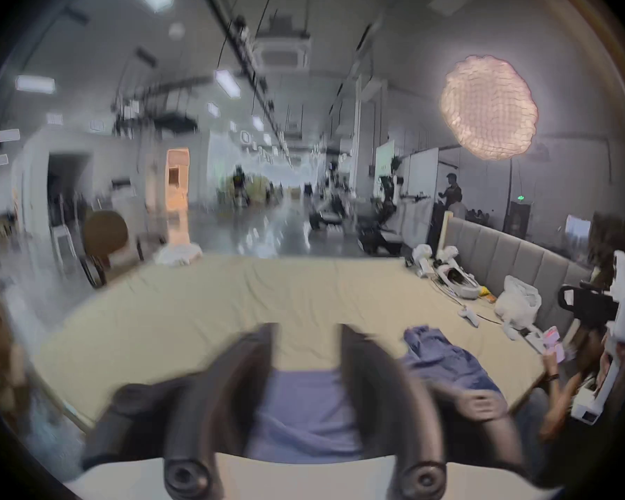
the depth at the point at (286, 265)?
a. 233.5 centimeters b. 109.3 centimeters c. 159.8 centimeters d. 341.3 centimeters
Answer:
b
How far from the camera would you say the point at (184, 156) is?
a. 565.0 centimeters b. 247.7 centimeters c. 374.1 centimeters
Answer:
a
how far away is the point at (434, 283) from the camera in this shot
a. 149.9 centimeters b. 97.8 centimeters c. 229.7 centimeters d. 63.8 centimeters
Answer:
b
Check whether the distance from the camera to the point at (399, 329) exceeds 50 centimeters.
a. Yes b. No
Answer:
a
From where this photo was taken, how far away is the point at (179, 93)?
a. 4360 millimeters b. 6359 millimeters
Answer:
a
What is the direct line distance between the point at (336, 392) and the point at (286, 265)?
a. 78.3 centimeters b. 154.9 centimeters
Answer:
a
